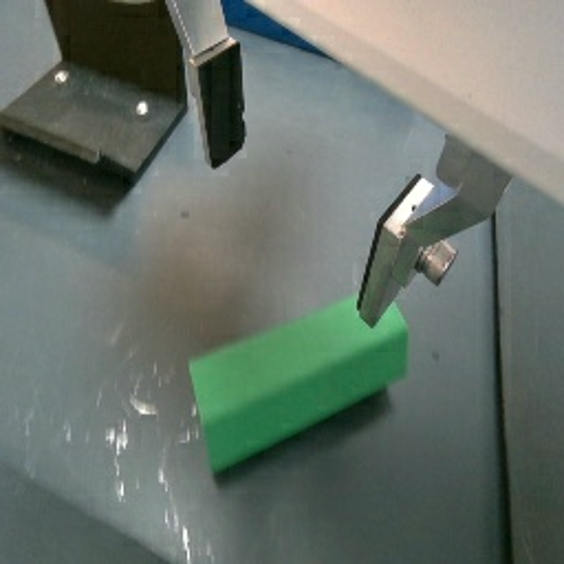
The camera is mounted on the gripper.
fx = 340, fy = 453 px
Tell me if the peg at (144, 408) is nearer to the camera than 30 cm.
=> Yes
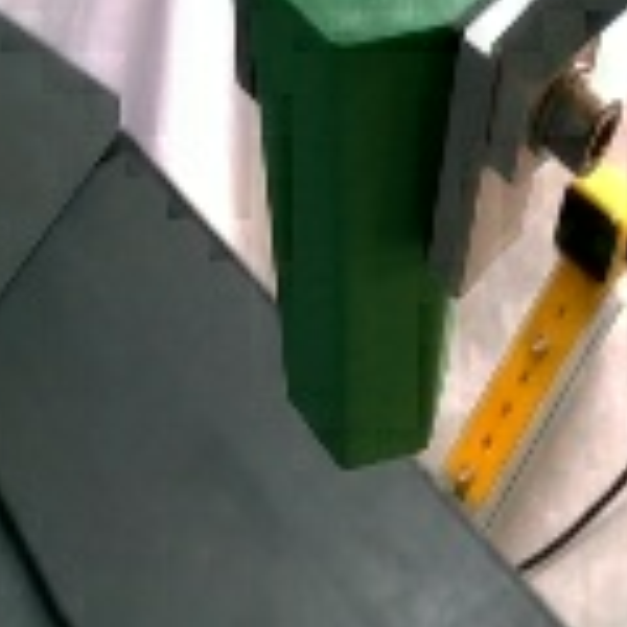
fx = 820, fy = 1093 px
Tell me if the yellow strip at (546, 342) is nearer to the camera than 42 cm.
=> No
